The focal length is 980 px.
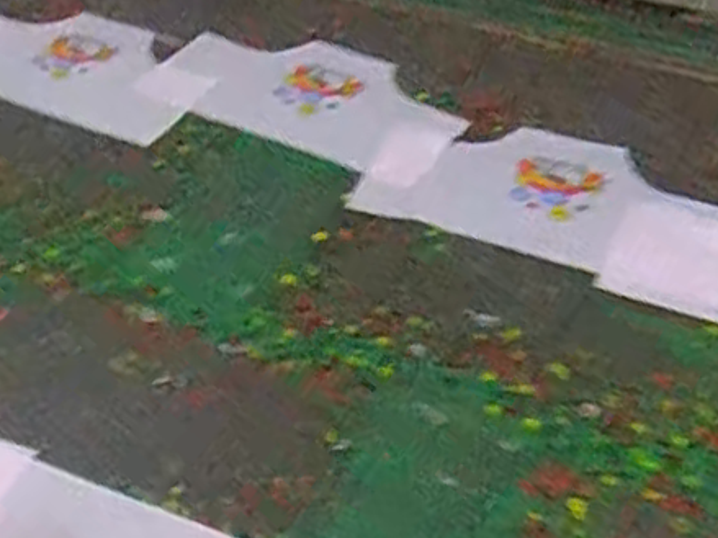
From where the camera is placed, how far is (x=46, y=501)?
0.66m

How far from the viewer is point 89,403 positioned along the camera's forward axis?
27.88 inches

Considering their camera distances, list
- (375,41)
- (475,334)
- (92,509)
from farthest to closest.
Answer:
(375,41), (475,334), (92,509)

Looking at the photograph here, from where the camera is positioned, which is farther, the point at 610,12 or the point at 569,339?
the point at 610,12

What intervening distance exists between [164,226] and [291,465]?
0.27 metres

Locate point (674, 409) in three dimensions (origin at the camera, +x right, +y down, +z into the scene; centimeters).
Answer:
(22.6, 10.1, 70.4)

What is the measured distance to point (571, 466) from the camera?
26.30 inches

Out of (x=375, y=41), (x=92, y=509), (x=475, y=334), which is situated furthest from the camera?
(x=375, y=41)

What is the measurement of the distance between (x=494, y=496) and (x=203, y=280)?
294 millimetres

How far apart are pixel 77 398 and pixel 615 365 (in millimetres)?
393

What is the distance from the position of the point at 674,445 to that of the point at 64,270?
0.49 m

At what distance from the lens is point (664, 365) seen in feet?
2.39

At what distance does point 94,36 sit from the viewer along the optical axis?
1053 millimetres

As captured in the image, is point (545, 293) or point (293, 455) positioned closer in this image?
point (293, 455)

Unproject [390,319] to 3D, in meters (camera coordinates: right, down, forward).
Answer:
(0.024, 0.039, 0.755)

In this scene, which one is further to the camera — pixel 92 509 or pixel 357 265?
pixel 357 265

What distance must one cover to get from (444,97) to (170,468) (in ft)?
1.56

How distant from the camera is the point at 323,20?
1.05 metres

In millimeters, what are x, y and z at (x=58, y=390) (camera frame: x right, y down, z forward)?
(-218, 88, 715)

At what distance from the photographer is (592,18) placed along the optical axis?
3.555 ft

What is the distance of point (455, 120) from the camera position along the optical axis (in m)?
0.94

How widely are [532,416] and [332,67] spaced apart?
1.509 ft

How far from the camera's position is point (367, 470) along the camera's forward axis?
2.182 feet
